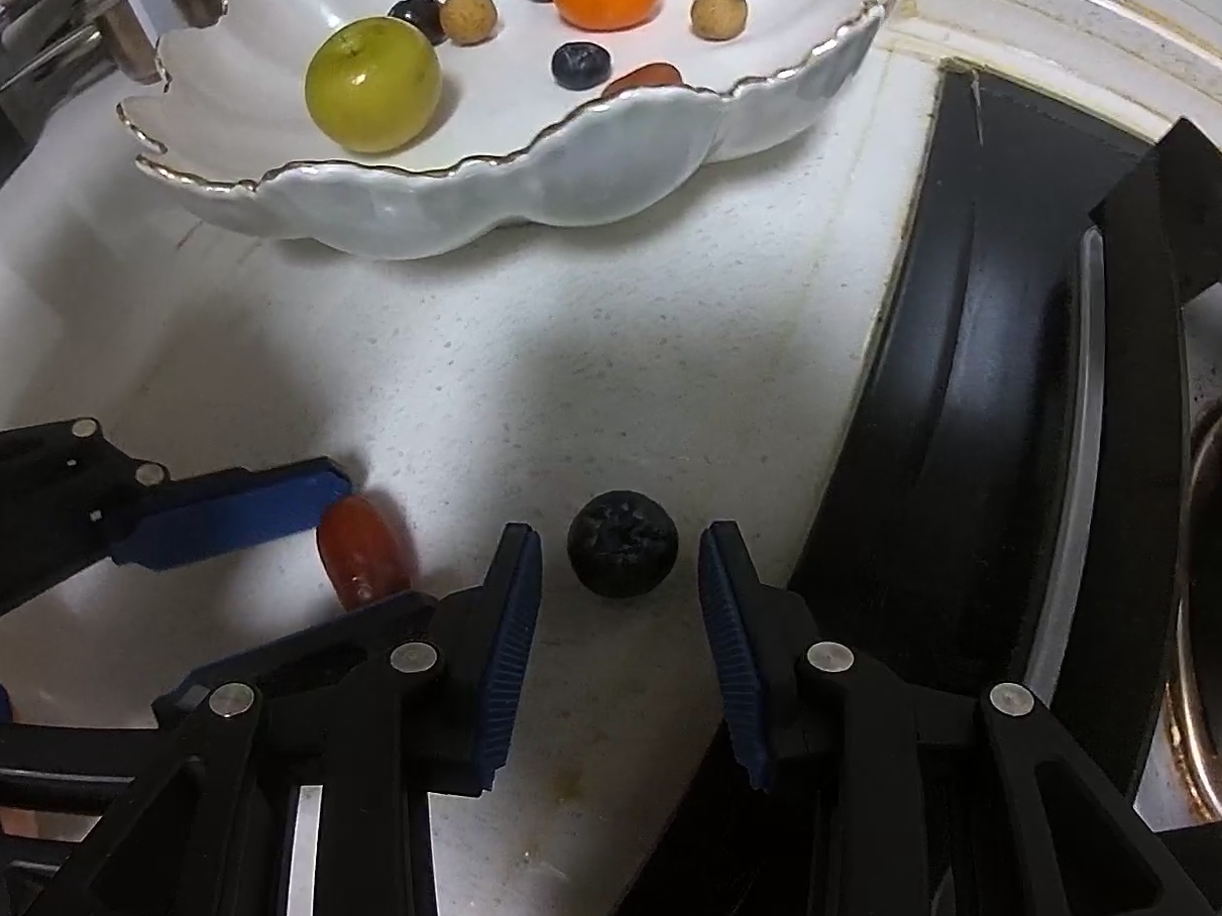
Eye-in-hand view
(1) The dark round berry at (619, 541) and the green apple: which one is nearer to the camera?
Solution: The dark round berry
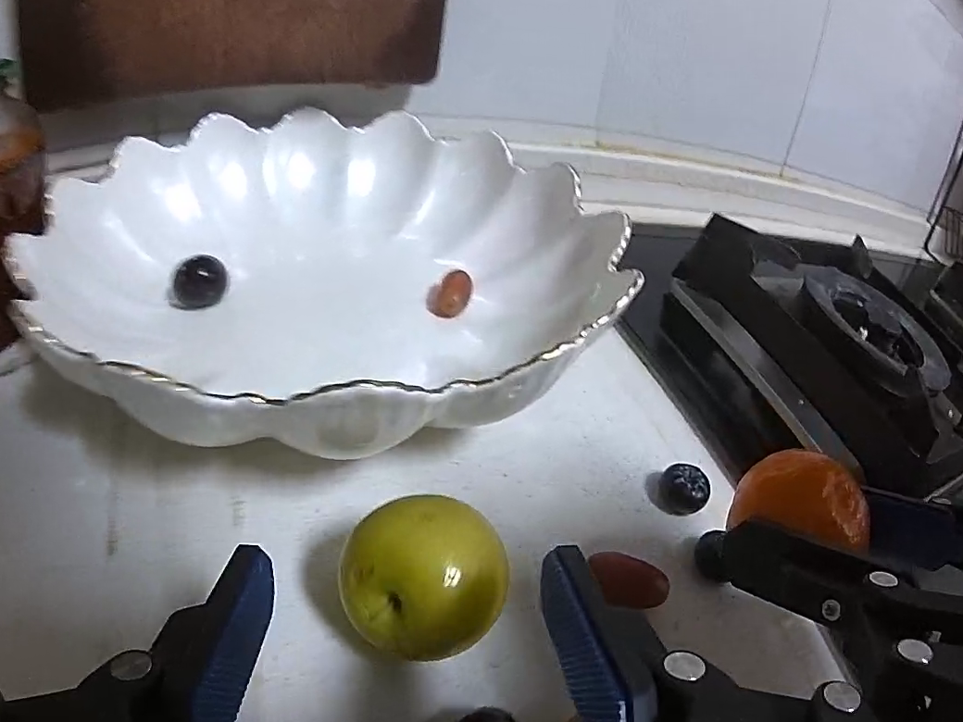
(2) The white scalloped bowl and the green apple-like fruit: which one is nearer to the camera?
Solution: The green apple-like fruit
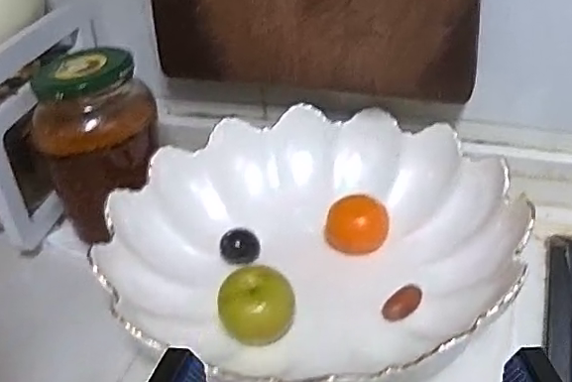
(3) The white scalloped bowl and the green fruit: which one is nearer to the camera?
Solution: The green fruit
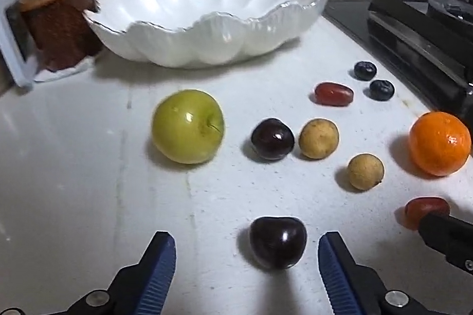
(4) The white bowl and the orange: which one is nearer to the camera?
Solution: The orange
